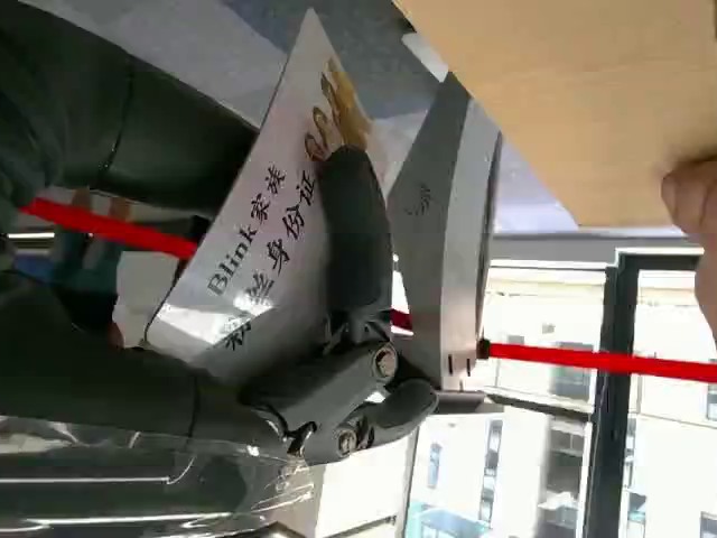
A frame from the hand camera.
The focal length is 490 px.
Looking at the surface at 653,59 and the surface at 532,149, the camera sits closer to the surface at 653,59.
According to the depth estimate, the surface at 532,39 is twenty-five centimetres from the camera.
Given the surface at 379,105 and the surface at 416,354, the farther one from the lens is the surface at 379,105.
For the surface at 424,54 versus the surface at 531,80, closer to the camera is the surface at 531,80.
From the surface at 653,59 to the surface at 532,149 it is twelve centimetres.
